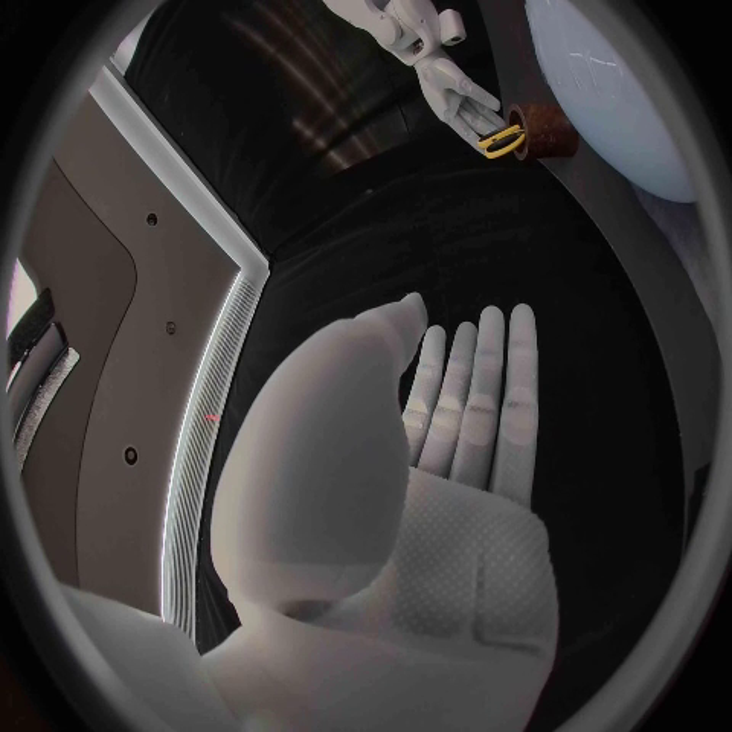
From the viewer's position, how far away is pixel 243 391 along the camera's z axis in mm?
934

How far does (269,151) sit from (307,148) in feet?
0.718

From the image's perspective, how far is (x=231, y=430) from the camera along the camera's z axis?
88.2 cm

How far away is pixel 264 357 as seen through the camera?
3.031ft

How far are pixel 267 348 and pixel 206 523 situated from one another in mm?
820

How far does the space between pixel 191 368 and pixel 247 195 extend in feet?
2.884

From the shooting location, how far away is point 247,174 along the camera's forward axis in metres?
0.875

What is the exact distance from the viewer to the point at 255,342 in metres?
1.039

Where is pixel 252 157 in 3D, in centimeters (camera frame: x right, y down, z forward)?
(-63.3, -92.2, 80.4)

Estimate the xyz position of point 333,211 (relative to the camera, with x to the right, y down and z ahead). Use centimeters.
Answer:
(-19.9, -71.7, 104.5)

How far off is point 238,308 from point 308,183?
72.1 cm

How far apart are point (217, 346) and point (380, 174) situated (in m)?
1.168

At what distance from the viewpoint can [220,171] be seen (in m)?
0.846

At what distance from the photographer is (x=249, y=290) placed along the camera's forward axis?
117.2 centimetres

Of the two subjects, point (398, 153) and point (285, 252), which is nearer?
point (398, 153)

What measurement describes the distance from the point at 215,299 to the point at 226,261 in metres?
0.216

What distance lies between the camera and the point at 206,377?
3.104 feet

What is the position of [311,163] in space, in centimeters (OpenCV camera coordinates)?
(-29.1, -84.7, 85.2)

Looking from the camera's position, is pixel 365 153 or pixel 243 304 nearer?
pixel 365 153

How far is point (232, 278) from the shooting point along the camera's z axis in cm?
109.6

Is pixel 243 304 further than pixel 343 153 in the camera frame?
Yes
